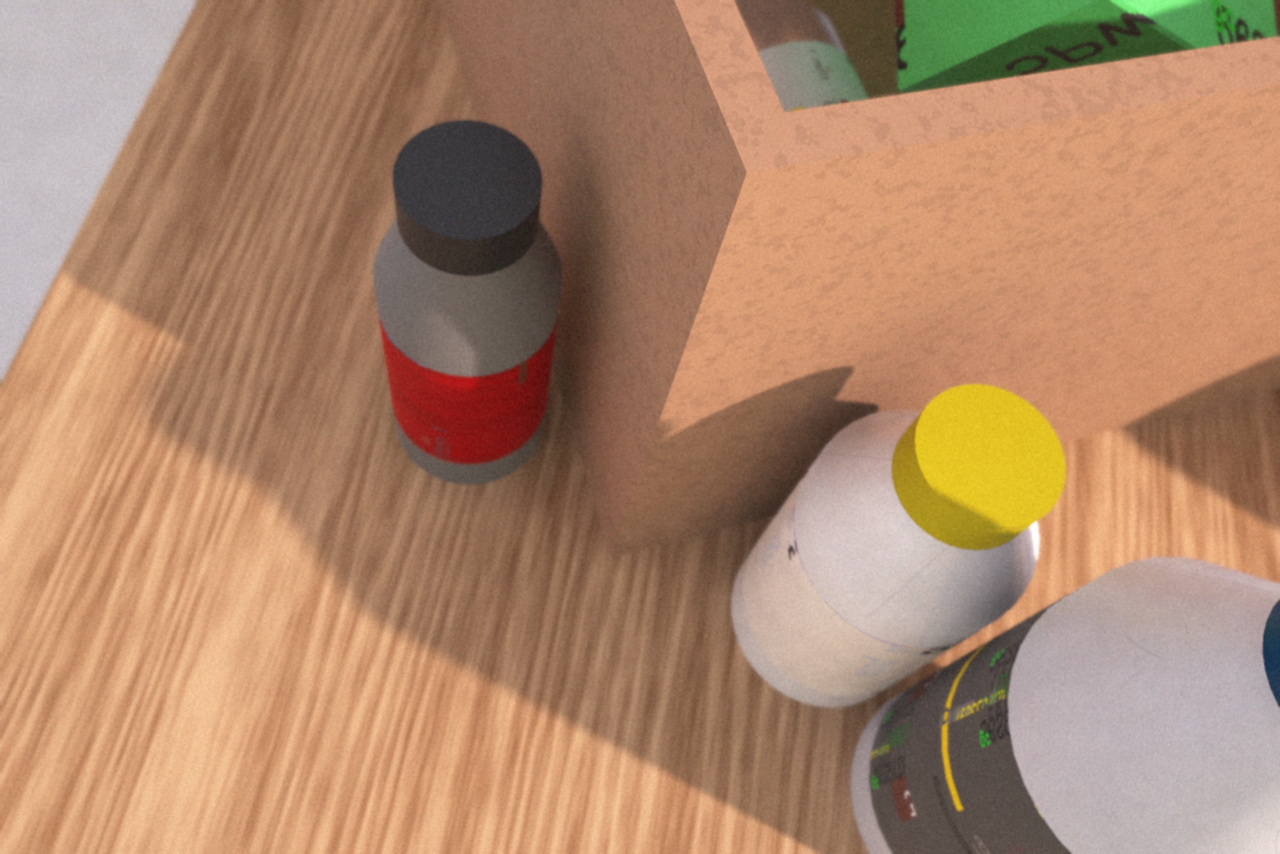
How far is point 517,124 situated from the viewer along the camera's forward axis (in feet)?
0.979

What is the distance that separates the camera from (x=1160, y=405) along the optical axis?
1.100 ft

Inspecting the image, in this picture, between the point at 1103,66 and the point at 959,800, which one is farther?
the point at 959,800

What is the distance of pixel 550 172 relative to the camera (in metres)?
0.271

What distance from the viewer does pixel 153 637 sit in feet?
0.908

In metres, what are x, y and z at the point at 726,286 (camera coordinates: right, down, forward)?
(0.014, -0.024, 0.180)

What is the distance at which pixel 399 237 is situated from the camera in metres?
0.229

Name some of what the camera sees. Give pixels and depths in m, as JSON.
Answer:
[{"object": "bottle", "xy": [898, 544], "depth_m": 0.216}]

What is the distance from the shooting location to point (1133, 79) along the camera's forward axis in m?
0.170

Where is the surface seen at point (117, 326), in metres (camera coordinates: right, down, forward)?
(-0.152, -0.029, 0.313)

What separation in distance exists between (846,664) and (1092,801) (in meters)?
0.080

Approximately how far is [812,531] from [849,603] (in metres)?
0.017

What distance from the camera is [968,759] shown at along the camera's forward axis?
216 mm

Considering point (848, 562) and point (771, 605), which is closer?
point (848, 562)

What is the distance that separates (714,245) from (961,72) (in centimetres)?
10.7

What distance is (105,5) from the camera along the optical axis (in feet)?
4.921

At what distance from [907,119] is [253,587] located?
210 mm

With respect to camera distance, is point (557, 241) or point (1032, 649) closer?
point (1032, 649)
